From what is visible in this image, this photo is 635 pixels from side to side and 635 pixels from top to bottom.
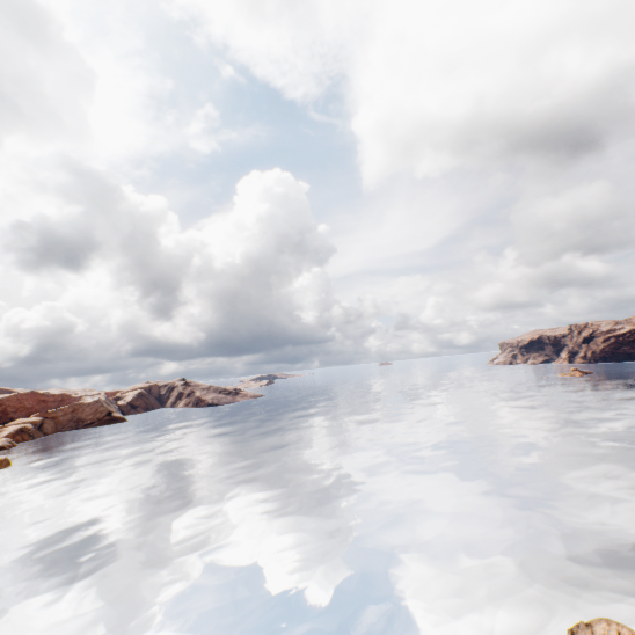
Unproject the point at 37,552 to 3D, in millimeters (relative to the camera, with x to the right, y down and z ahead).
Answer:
(-20828, 17683, 26963)

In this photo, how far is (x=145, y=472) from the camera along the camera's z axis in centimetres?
4691

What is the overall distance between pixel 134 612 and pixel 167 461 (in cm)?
3506

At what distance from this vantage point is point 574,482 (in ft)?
96.1

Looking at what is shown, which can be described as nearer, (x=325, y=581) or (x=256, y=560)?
(x=325, y=581)

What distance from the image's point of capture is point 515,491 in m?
28.7

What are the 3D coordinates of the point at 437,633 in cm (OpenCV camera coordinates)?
(505, 1343, 1514)

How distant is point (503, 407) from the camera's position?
216 feet

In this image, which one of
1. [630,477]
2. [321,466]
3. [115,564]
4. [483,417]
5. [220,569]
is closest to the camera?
[220,569]

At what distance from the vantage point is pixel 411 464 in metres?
38.6

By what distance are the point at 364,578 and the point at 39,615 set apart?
1741 centimetres

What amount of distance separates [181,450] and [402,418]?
123ft

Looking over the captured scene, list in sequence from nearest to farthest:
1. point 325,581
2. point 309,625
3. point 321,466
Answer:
point 309,625
point 325,581
point 321,466

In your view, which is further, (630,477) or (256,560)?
(630,477)

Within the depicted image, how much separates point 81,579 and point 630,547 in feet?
105

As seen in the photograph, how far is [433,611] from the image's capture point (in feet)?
54.0

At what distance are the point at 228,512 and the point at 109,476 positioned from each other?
82.1ft

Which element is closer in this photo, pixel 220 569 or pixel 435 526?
pixel 220 569

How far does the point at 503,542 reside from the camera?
21.6 meters

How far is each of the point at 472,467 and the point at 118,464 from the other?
4780 cm

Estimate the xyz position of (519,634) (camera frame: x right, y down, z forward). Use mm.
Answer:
(8238, 13033, 14644)

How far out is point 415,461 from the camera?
3926 cm

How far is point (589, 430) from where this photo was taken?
44272 mm
